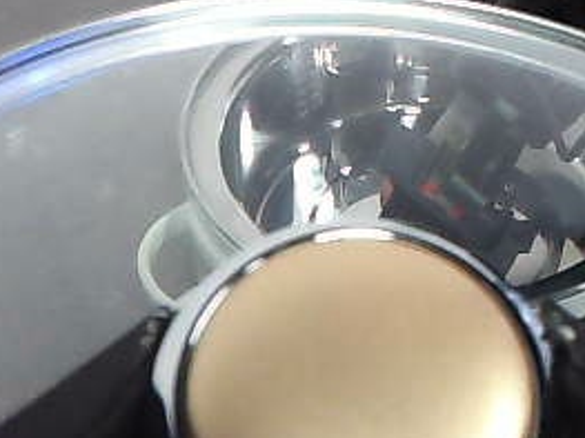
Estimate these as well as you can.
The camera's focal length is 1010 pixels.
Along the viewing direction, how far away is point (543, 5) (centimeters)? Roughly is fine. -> 37 cm
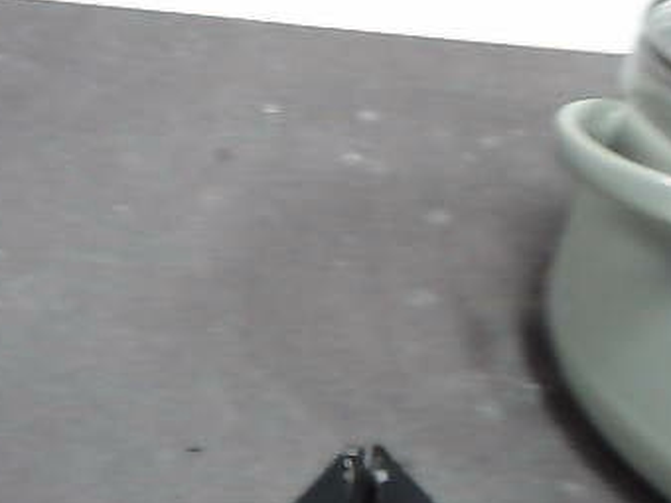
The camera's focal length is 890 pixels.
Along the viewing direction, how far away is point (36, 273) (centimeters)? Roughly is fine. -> 39 cm
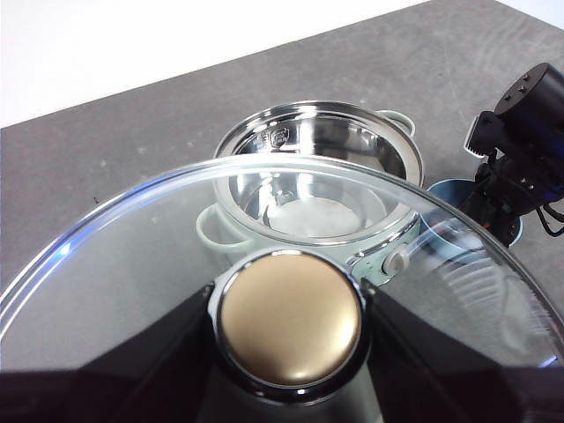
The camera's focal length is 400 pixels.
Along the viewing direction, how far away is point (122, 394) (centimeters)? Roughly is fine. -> 7 cm
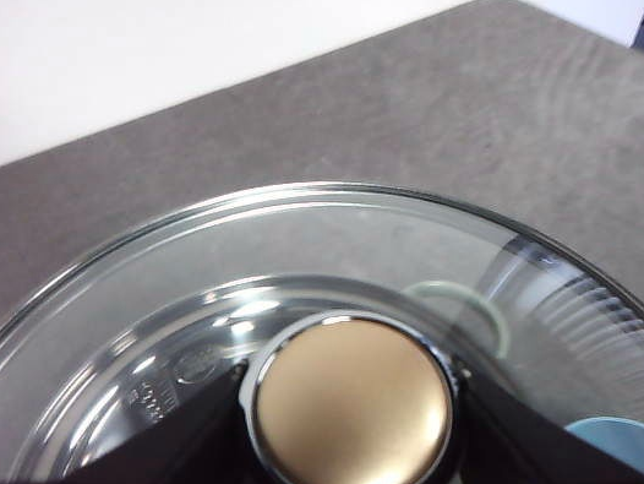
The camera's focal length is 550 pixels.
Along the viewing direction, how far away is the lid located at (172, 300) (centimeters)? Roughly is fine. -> 19 cm
